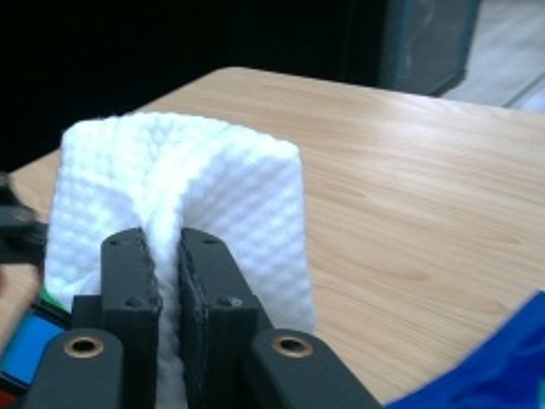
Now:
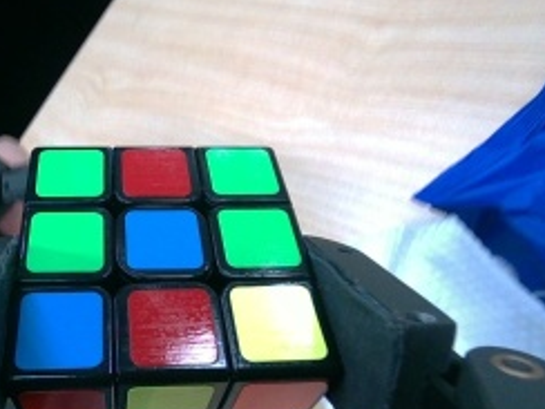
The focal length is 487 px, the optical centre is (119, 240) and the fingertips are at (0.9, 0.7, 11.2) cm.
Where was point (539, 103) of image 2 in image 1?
[460, 375]
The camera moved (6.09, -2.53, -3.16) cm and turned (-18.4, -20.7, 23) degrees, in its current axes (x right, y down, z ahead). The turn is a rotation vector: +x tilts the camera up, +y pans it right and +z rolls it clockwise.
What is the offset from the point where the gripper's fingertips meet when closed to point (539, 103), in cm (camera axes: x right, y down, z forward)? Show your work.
Same point in image 1: (460, 375)
Lens distortion: small
Without the rotation = (460, 375) rotated by (18.4, 20.7, -23) degrees = (843, -16)
Disparity in x = 843 − 539 = 304 px
Pixels from centre = 843 − 119 = 724 px
Depth = (focal length × move right − pixels from centre × move ahead) / disparity = (487 × 6.09 − 724 × (-3.16)) / 304 = (2965.83 − (-2287.84)) / 304 = 5253.67 / 304 = 17.3 cm
Right of the camera ≈ 15.1 cm
Down from the camera ≈ -4.9 cm
Offset = (right, down, depth) − fingertips = (15.1, -4.9, 17.3) − (0.9, 0.7, 11.2) = (14.2, -5.6, 6.1) cm
Between the fingers? no
